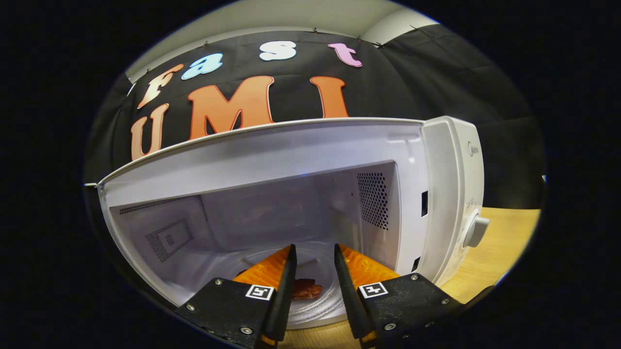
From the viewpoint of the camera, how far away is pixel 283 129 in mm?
72

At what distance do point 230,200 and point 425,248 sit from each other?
1.122ft

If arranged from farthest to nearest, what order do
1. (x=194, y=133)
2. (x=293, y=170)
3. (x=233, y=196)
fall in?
(x=194, y=133)
(x=233, y=196)
(x=293, y=170)

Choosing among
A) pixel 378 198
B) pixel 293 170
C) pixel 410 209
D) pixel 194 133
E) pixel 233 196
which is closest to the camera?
pixel 293 170

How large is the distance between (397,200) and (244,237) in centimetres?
31.9

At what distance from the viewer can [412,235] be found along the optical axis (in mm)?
101

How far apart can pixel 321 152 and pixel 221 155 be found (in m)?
0.050

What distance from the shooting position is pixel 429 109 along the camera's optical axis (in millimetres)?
586

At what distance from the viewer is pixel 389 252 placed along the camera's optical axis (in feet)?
0.368

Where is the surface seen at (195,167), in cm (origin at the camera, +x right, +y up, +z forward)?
(-5.8, 0.6, 6.1)

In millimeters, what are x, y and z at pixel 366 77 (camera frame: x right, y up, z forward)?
(281, 591, 591)

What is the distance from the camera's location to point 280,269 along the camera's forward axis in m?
0.094

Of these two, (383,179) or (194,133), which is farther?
(194,133)

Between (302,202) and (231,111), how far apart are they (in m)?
0.450

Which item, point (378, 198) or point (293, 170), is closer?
point (293, 170)

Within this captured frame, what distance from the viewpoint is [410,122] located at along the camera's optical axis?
0.090 meters

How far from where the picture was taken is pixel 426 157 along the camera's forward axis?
9.6 centimetres

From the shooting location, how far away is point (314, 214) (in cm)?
31.2

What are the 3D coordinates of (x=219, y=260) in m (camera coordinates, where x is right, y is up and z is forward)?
(-0.193, -0.193, 0.234)

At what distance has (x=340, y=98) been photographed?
0.556m

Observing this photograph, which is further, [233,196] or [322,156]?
[233,196]

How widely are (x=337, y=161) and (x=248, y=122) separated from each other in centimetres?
50.4

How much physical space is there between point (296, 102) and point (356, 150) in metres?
0.537
